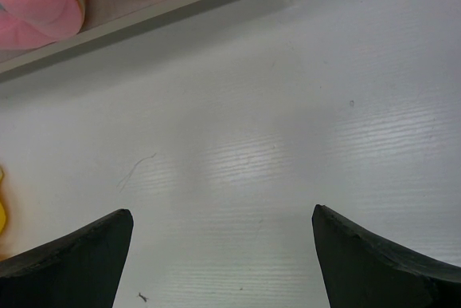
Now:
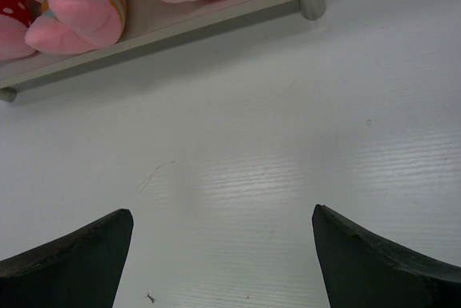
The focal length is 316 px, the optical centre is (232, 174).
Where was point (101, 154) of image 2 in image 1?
[76, 153]
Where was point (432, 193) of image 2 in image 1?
[419, 172]
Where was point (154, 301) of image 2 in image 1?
[146, 300]
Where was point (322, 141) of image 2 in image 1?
[306, 125]
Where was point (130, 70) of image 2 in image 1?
[97, 61]
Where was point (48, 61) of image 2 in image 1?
[5, 56]
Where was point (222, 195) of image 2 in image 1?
[207, 188]
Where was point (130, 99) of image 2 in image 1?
[100, 92]
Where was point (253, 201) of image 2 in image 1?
[239, 192]
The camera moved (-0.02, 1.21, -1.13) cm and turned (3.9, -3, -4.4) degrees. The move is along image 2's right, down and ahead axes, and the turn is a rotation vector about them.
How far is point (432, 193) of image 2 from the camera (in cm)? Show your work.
Same point in image 1: (419, 172)
Lens distortion: small
Corrected for the turn = (419, 172) rotated by (-3.9, 3, 4.4) degrees = (442, 209)
Disparity in y = 209 - 193 = 16 px
Pixels from centre = 209 - 174 = 35 px
Depth = (focal length * move down - pixels from centre * move ahead) / disparity = (316 * 1.21 - 35 * (-1.13)) / 16 = (382.36 - (-39.55)) / 16 = 421.91 / 16 = 26.4 cm
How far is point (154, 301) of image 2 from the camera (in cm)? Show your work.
Same point in image 1: (146, 300)
Lens distortion: small
Corrected for the turn = (146, 300) rotated by (-3.9, 3, 4.4) degrees = (151, 317)
Disparity in y = 317 - 301 = 16 px
Pixels from centre = 317 - 174 = 143 px
Depth = (focal length * move down - pixels from centre * move ahead) / disparity = (316 * 1.21 - 143 * (-1.13)) / 16 = (382.36 - (-161.59)) / 16 = 543.95 / 16 = 34.0 cm
